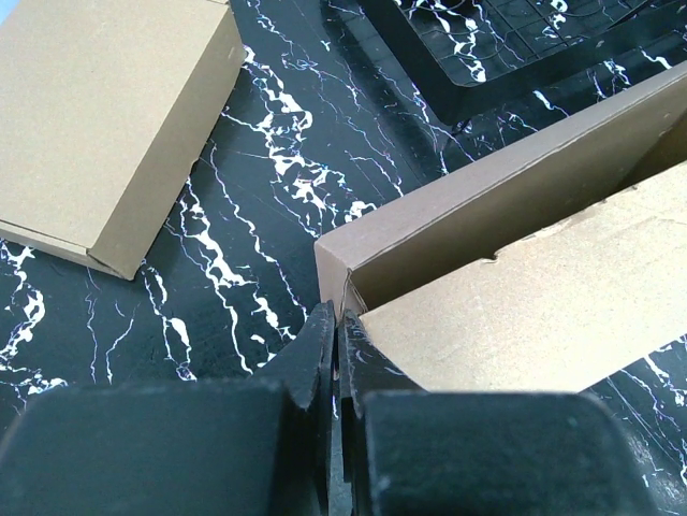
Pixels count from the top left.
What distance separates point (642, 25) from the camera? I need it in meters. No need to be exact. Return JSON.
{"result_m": 0.38}
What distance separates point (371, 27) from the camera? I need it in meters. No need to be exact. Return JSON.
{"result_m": 0.45}
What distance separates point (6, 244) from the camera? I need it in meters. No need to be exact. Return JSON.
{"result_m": 0.36}
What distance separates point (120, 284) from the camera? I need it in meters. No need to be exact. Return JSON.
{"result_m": 0.35}
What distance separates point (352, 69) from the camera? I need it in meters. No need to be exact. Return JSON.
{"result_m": 0.43}
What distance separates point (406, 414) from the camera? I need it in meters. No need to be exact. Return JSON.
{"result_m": 0.03}
